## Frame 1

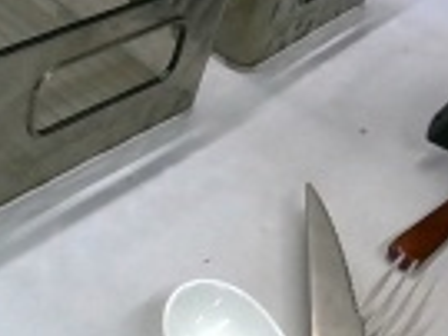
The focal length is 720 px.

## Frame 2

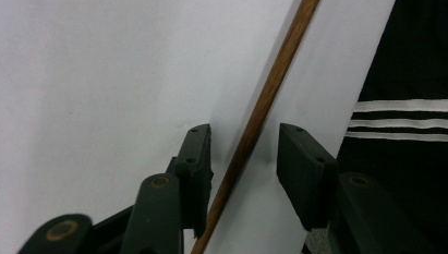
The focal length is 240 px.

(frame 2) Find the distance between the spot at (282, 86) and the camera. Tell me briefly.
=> 0.11 metres from the camera.
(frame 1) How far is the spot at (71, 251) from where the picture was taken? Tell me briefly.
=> Around 0.28 metres.
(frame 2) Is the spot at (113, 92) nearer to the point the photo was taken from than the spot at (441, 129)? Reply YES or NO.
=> YES
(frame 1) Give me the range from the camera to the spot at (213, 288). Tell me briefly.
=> It's roughly 0.26 metres from the lens.
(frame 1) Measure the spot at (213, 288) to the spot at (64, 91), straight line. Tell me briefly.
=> About 0.14 metres apart.
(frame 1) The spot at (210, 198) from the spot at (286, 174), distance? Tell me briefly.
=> It's about 0.05 metres.
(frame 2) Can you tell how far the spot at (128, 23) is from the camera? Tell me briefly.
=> Approximately 0.11 metres.
